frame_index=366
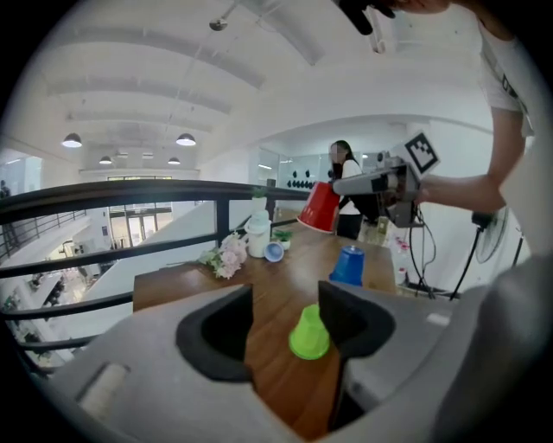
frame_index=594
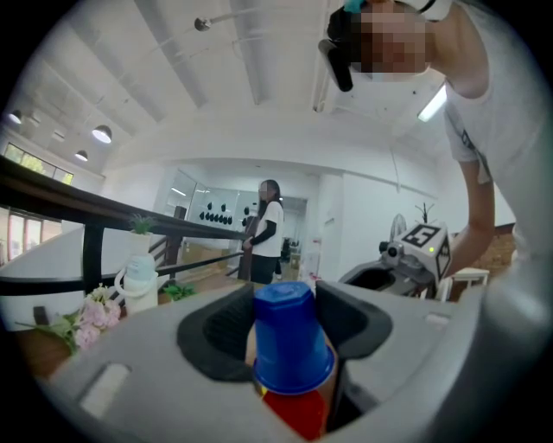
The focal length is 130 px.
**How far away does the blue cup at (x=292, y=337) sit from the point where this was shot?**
7.2 centimetres

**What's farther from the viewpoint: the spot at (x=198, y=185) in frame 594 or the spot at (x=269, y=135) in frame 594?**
the spot at (x=198, y=185) in frame 594

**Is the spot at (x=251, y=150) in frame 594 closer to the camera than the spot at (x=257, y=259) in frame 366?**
no

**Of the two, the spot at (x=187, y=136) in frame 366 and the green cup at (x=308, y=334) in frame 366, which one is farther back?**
the spot at (x=187, y=136) in frame 366

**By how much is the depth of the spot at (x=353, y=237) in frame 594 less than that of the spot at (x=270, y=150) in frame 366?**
214.1 centimetres

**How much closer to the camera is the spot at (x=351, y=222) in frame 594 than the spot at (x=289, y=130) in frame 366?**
43.9 centimetres

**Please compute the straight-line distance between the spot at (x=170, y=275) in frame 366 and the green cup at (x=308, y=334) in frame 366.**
40.5 centimetres

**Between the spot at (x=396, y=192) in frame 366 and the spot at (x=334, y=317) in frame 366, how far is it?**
21.5 centimetres

